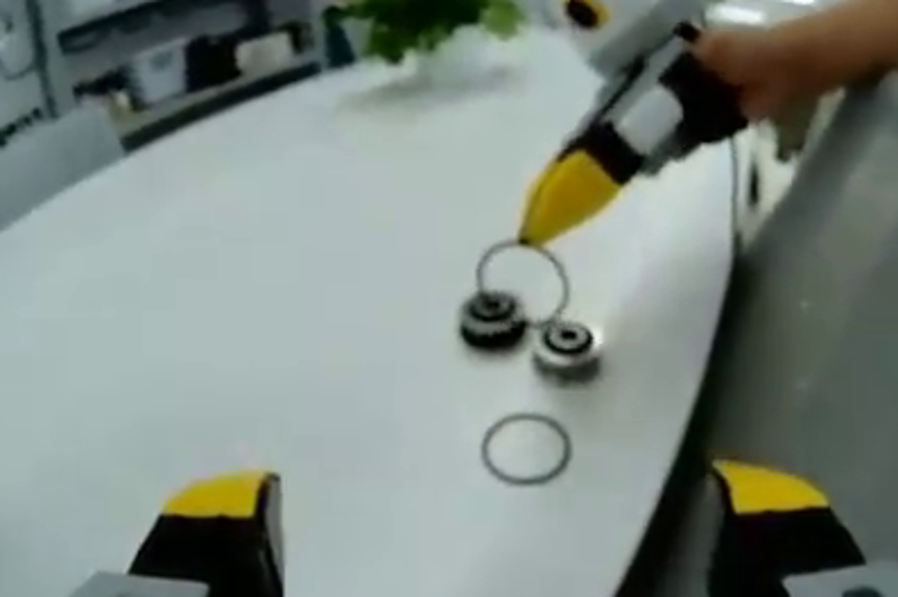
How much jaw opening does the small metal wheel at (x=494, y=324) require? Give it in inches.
The width of the small metal wheel at (x=494, y=324) is 1.6 inches.
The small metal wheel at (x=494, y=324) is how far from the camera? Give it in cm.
Along the camera's viewing axis, the small metal wheel at (x=494, y=324) is 28.7 centimeters out.
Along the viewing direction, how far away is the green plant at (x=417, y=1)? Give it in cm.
Looking through the camera, the green plant at (x=417, y=1) is about 80.3 centimeters away.
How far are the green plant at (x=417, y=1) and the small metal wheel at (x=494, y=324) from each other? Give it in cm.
The distance separating the green plant at (x=417, y=1) and the small metal wheel at (x=494, y=324) is roughly 73.8 centimeters.
